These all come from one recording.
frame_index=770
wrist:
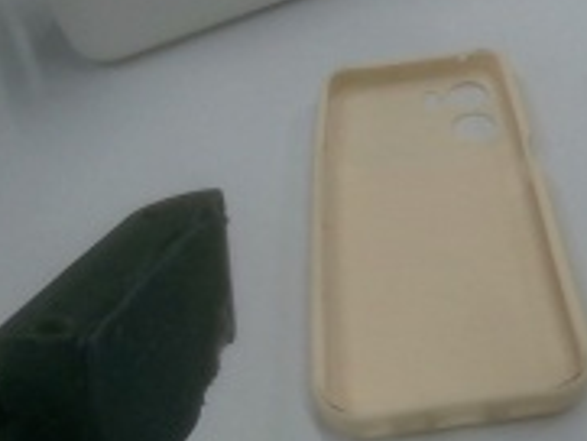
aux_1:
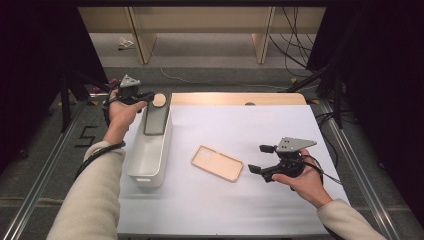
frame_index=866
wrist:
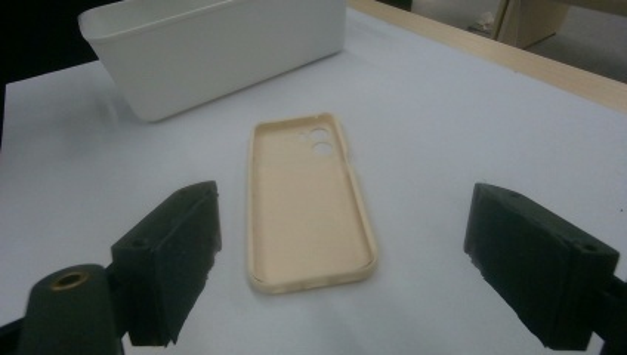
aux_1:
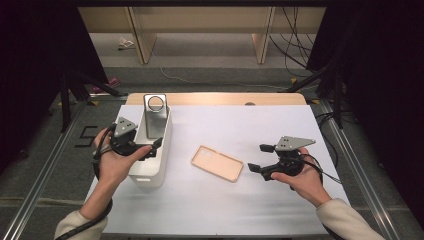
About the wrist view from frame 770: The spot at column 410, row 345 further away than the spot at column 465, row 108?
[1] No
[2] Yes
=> 1
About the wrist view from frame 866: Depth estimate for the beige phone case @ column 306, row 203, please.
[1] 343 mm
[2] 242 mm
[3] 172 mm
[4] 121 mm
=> 2
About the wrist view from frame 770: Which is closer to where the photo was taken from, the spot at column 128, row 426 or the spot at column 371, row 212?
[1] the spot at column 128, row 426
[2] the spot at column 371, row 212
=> 1
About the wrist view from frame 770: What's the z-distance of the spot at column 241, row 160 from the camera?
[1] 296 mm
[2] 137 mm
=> 1
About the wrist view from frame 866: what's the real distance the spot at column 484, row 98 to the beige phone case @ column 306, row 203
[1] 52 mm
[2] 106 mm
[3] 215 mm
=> 3
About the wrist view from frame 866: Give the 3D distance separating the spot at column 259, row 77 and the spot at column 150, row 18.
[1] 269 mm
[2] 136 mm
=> 2
